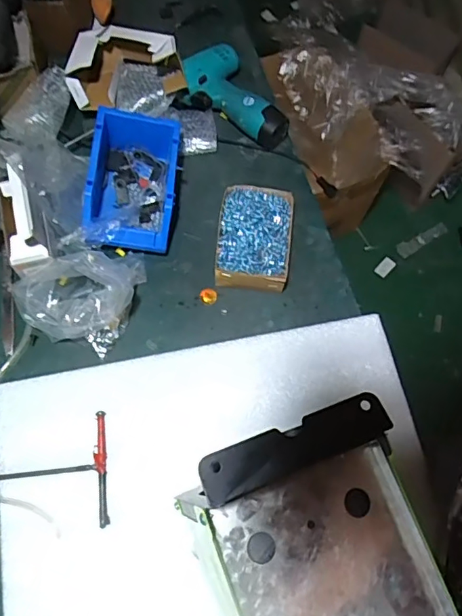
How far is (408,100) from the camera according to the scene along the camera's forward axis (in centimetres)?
128.9

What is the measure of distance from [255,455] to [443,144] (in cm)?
128.5

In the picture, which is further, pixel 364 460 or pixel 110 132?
pixel 110 132

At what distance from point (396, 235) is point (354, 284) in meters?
0.215

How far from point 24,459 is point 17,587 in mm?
136

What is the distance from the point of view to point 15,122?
0.714 m

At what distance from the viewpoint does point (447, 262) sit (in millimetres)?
1503

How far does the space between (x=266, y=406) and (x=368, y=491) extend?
0.868 feet

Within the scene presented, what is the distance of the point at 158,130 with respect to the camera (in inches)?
27.19

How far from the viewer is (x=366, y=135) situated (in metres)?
1.239

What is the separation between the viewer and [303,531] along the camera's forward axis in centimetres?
34.5

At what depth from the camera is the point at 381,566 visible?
1.136 feet

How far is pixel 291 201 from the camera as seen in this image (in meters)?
0.683

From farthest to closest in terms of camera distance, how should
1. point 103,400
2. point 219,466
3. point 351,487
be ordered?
point 103,400
point 351,487
point 219,466

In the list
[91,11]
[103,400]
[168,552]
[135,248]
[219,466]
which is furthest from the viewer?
[91,11]

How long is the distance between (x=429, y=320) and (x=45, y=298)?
3.726 ft

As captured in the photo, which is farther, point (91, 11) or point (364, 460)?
point (91, 11)

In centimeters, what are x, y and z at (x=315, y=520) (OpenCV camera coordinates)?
(5.9, 15.0, 34.8)

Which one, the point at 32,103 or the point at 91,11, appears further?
the point at 91,11

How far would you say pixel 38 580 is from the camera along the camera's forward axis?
1.800 ft

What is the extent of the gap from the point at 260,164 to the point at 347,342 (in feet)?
0.998

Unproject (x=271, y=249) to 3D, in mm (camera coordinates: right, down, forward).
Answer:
(53, -78, 657)

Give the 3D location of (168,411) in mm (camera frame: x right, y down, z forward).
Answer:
(-78, 129, 615)
